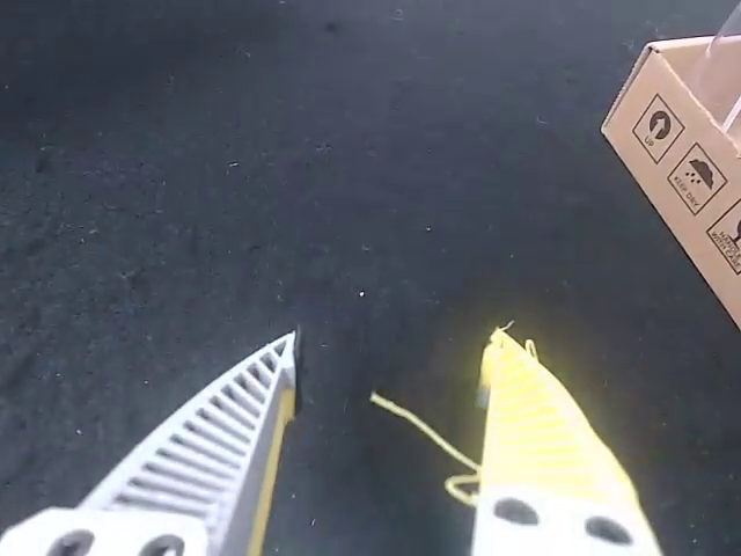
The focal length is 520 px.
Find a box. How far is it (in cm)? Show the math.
Location: (683, 159)
Edges: (647, 45), (704, 277)
Size in the image = √((704 - 647)² + (277 - 45)²) = 239 px
Physical size ≈ 11.0 cm
Distance = focal length · physical size / size in the image = 520 · 11.0 / 239 = 23.9 cm
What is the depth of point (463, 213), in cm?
26.0
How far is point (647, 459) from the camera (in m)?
0.193
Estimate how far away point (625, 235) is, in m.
0.257
